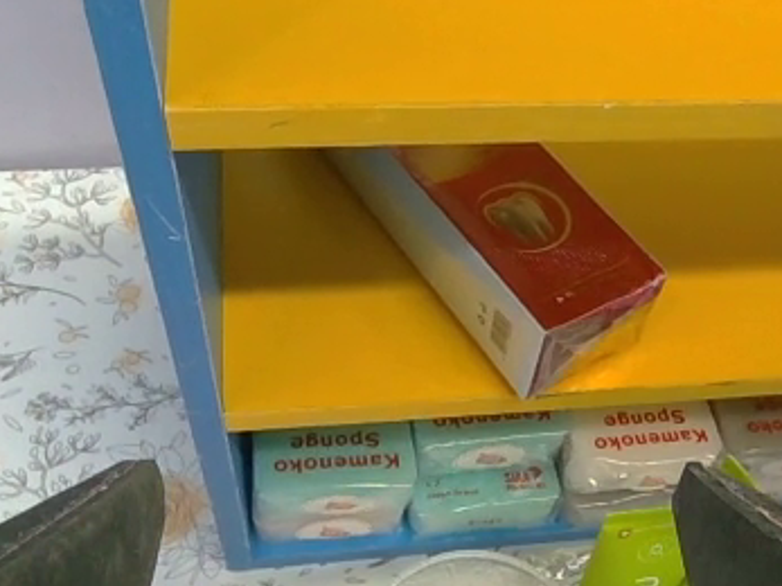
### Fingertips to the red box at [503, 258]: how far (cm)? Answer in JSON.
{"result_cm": 16.4}

